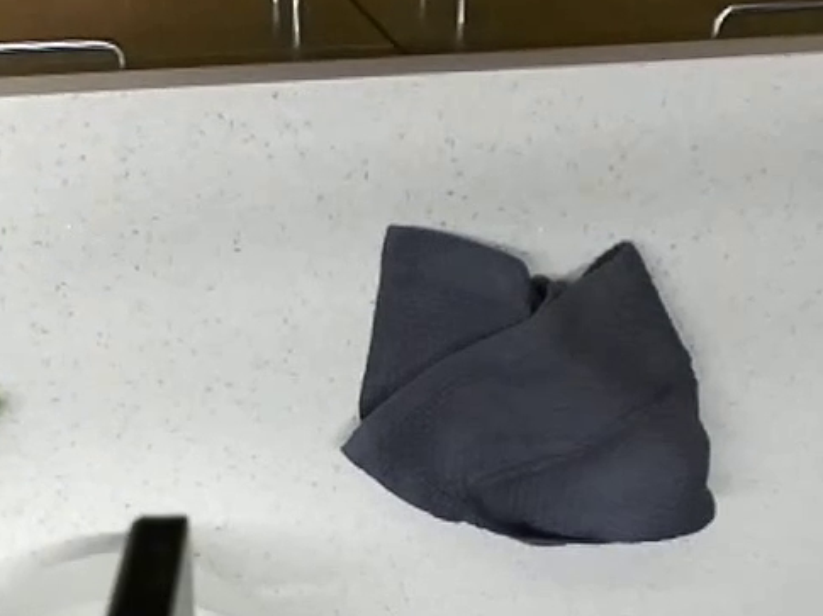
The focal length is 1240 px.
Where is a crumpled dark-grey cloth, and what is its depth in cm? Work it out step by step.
Pixel: (537, 418)
Edges: (362, 376), (699, 401)
Span in the image = √((699 − 362)² + (401 − 376)²) = 338 px
Actual span ≈ 17.1 cm
Depth = focal length × actual span ÷ span in the image = 1240 × 17.1 ÷ 338 = 62.7 cm
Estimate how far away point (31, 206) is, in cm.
56.8
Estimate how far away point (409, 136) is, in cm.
57.7
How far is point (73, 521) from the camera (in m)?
0.655
